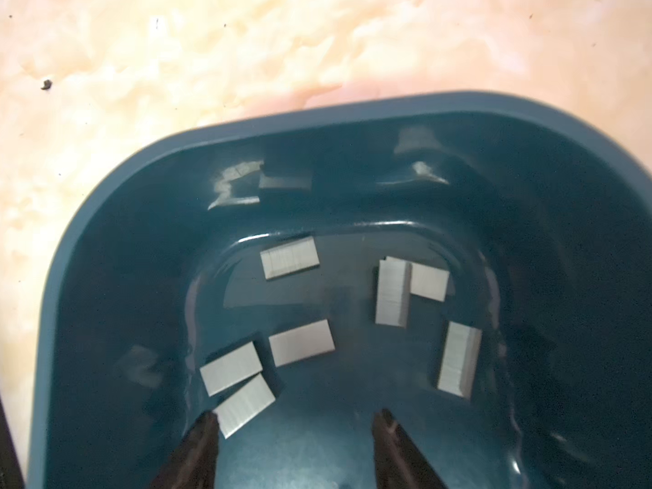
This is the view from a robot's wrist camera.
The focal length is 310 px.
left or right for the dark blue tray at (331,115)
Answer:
right
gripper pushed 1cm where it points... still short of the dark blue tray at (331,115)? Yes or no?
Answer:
yes
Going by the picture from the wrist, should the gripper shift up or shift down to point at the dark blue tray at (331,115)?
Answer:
up
